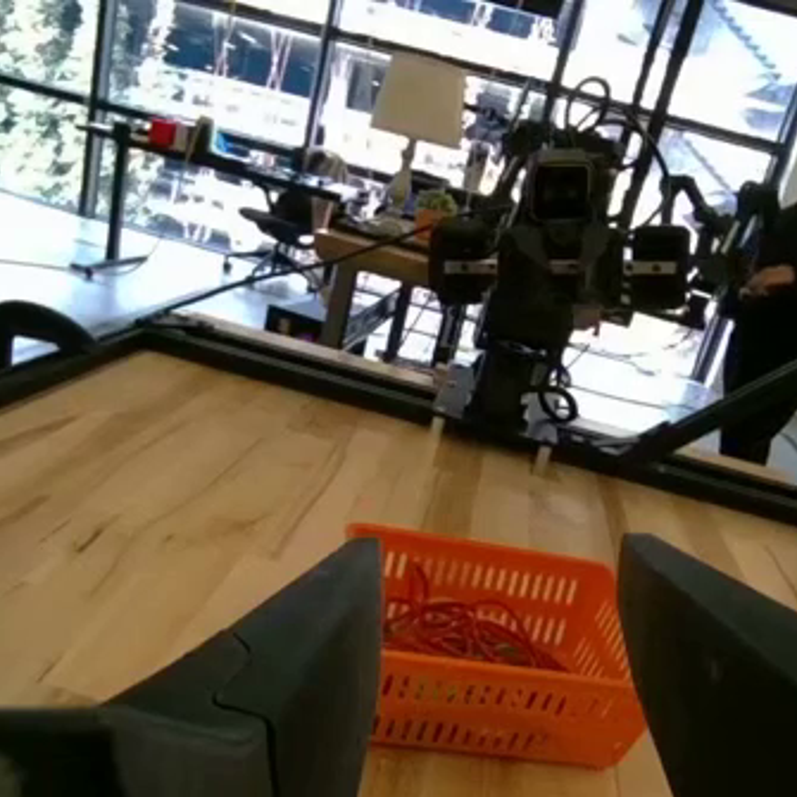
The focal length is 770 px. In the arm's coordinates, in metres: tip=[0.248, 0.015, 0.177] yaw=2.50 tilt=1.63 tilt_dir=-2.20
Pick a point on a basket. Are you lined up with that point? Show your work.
Basket: at (462, 705)
Where the gripper would land if lowered straight down: below the picture
Error right in the picture ≈ 0.039 m
Error up in the picture ≈ 0.185 m
Picture right, in the arm's axes = (cos(yaw), sin(yaw)) = (cos(2.50), sin(2.50)) = (-0.801, 0.598)
Picture up, in the arm's axes = (-sin(yaw), cos(yaw)) = (-0.598, -0.801)
Move = error right × picture right + error up × picture up = 0.039 × (-0.801, 0.598) + 0.185 × (-0.598, -0.801) = (-0.142, -0.125) m
Goal = tip + move = (0.248, 0.015) + (-0.142, -0.125) = (0.106, -0.110) m
Distance to move = √((-0.142)² + (-0.125)²) = 0.189 m
Lined up (within 0.02 m)? 0.189 ≥ 0.02, so no
